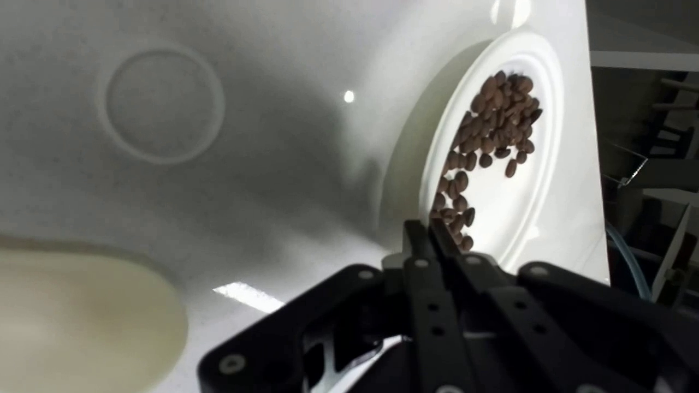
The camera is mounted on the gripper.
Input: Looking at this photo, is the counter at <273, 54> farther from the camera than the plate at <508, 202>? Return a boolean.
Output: false
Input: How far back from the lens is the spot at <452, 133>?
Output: 0.168 meters
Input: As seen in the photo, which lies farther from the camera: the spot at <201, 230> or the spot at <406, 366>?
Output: the spot at <201, 230>
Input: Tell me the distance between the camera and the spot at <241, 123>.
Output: 0.115 meters
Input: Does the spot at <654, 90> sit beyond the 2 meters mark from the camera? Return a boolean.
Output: true
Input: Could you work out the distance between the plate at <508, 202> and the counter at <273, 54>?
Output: 0.187 meters
